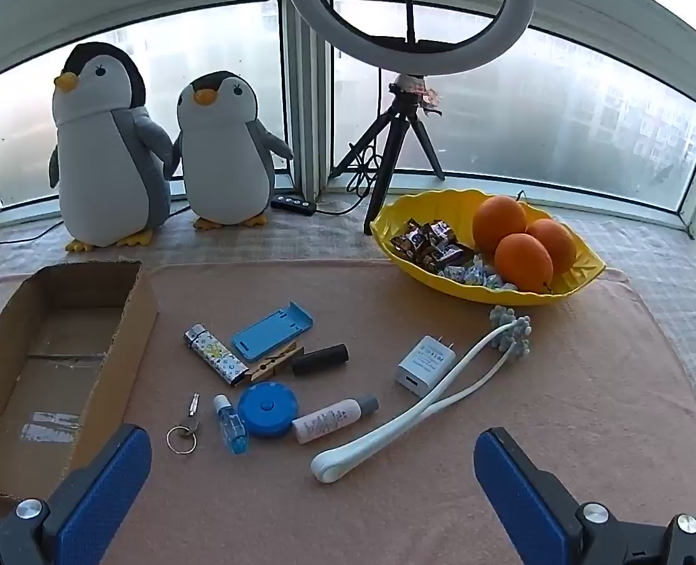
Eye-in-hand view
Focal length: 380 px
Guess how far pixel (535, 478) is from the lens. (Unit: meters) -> 0.075 meters
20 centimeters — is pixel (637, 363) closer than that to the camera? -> No
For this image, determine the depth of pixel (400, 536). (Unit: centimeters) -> 22.9 centimeters
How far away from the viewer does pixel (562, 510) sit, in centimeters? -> 6.3 centimeters
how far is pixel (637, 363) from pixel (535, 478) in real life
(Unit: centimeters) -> 41.8 centimeters
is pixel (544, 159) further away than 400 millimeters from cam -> Yes
